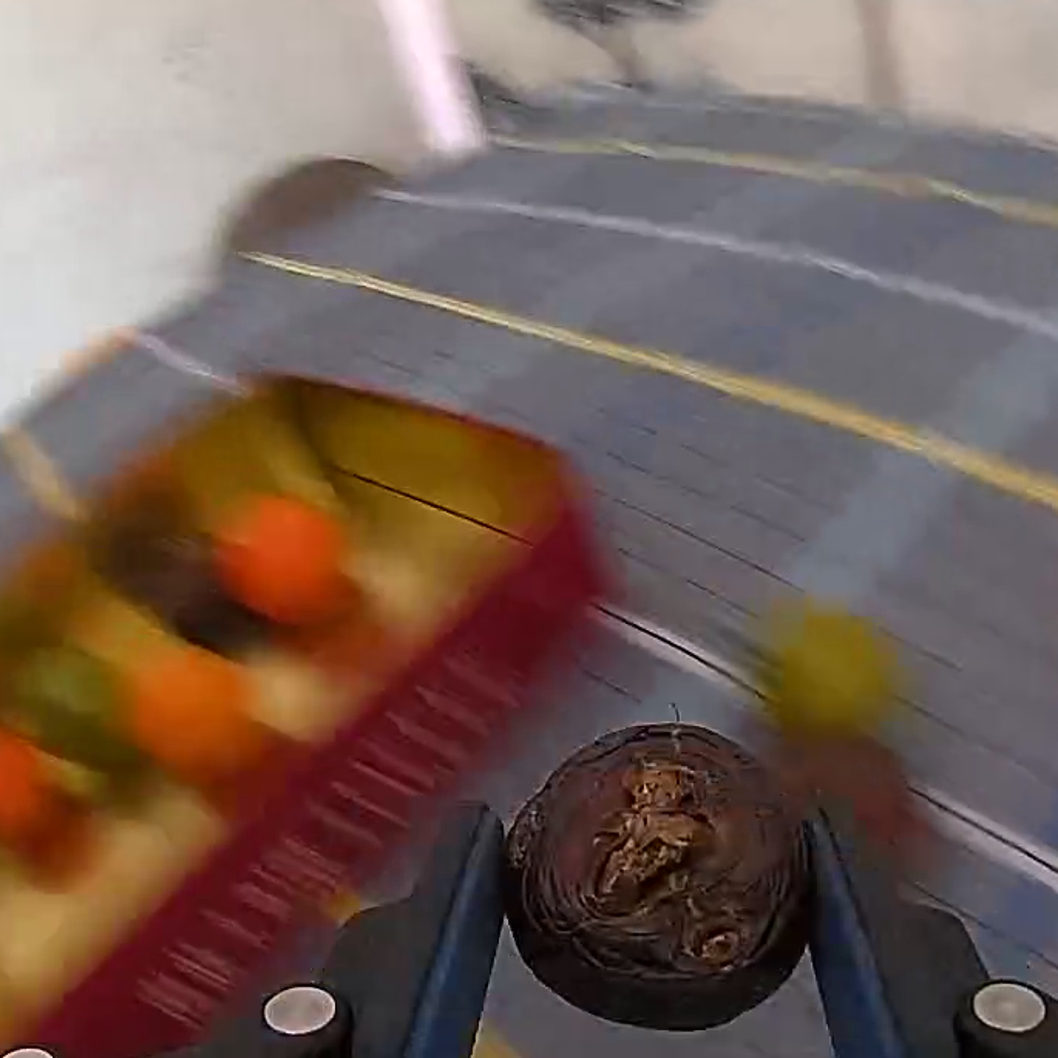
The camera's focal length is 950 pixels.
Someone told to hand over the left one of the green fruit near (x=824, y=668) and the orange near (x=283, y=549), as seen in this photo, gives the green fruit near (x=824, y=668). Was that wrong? Yes.
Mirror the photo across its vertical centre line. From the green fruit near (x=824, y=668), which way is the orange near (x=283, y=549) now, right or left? Right.
